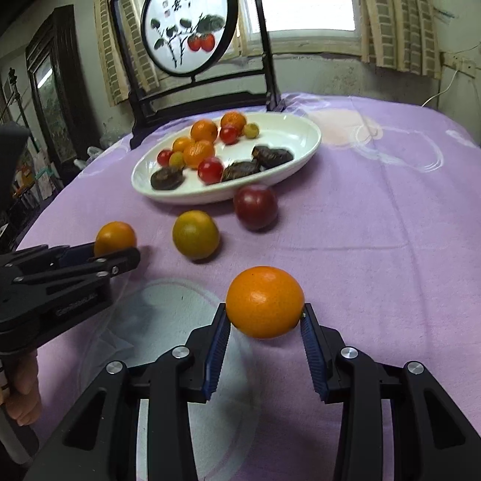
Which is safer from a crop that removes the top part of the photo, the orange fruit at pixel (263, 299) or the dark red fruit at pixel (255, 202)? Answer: The orange fruit
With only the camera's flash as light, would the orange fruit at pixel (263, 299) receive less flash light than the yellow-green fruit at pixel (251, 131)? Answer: No
